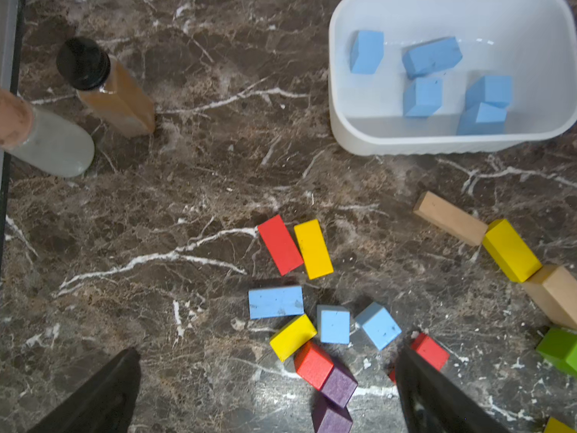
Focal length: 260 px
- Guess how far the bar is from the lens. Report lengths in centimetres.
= 28
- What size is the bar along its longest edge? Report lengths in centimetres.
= 6
